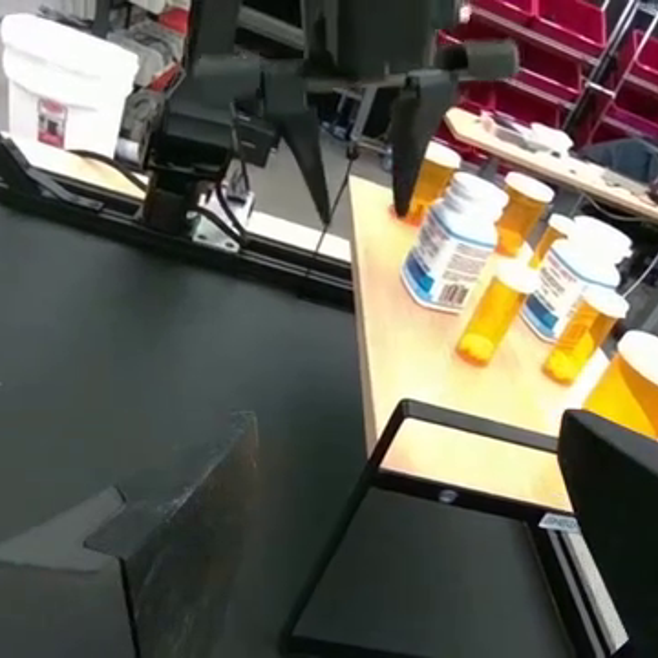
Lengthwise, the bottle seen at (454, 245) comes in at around 9 cm.
